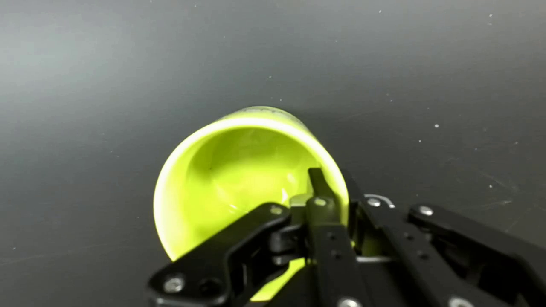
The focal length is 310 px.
A straight line from the surface at (x=518, y=213) to the surface at (x=228, y=54) would be 24.1cm long.
The depth of the surface at (x=236, y=208) is 21.7cm.
Looking through the camera, the surface at (x=410, y=40) is about 20.8cm away.
The surface at (x=410, y=40) and the surface at (x=81, y=221) sit about 28.8cm from each other.
From the viewpoint of this photo, the surface at (x=4, y=89) is 23.6cm away.
distance from the surface at (x=4, y=89) to the surface at (x=90, y=59) is roughly 7.4cm
The range from the camera to the surface at (x=81, y=221) is 25.9cm.
The scene depth at the surface at (x=518, y=213) is 23.2cm.
